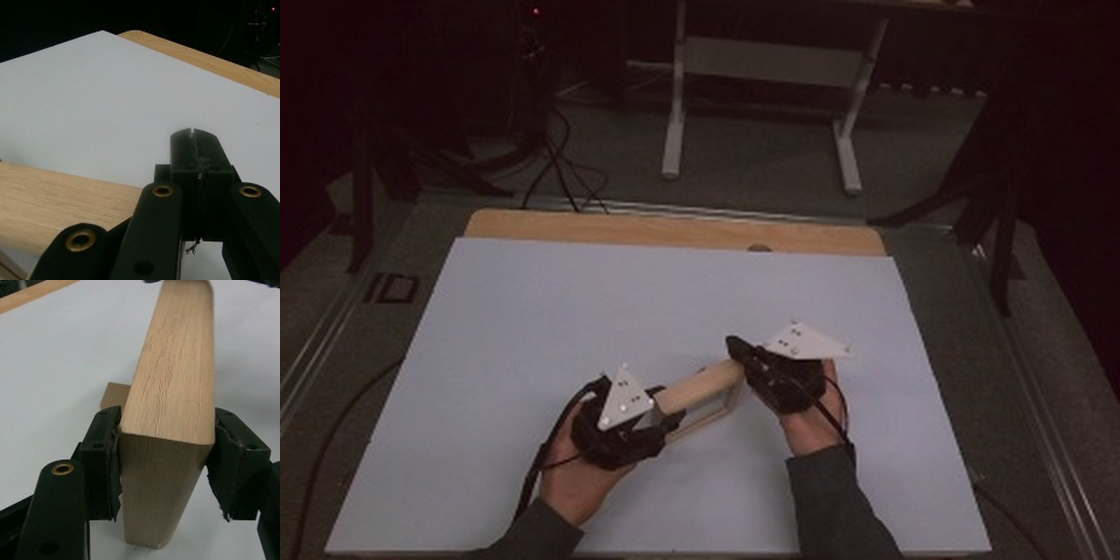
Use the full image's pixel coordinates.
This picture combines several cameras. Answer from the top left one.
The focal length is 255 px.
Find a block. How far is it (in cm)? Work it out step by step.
Position in the image: (7, 197)
Edges: (17, 246), (31, 168)
Apparent size = sqrt((31 - 17)^2 + (246 - 168)^2) = 79 px
Physical size: about 3.3 cm
Distance = focal length * physical size / apparent size = 255 * 3.3 / 79 = 10.7 cm
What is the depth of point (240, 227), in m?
0.063
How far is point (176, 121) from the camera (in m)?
0.328
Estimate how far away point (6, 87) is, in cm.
38.8
